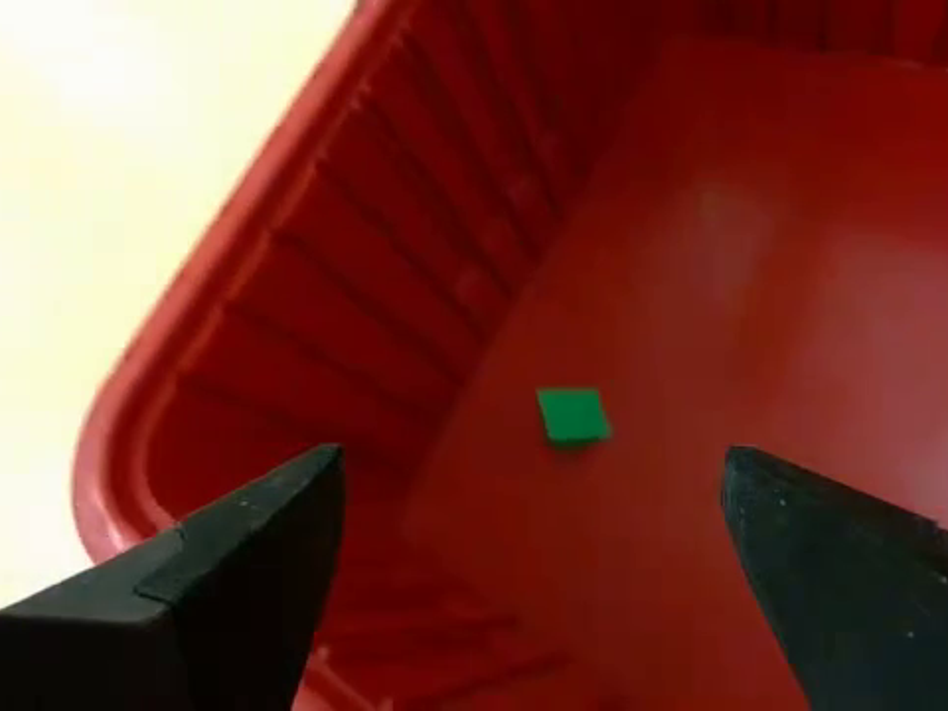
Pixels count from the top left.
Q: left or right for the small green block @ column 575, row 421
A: right
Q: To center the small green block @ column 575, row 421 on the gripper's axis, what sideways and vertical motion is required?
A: 4.4 centimeters to the right, then 10.0 centimeters down
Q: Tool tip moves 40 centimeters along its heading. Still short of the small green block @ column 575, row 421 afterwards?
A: No
